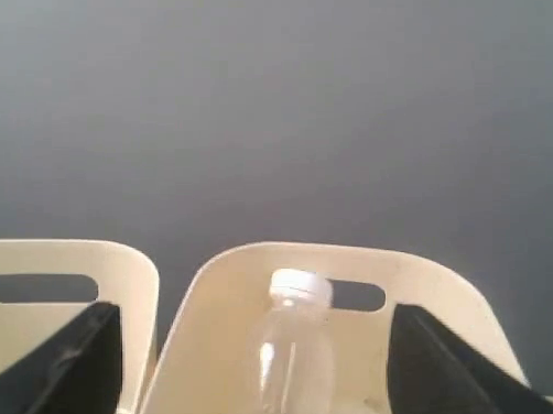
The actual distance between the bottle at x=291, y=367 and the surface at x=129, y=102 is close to 0.371 m.
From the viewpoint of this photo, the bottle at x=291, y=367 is 0.413 m away.
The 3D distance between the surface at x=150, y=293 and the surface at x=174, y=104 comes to 0.346 m.
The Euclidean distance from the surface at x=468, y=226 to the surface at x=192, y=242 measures 0.354 m.
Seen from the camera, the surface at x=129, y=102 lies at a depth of 0.627 m.
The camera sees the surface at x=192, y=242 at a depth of 0.713 m.
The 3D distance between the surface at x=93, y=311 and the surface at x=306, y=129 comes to 0.543 m.
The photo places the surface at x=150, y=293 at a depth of 0.328 m.
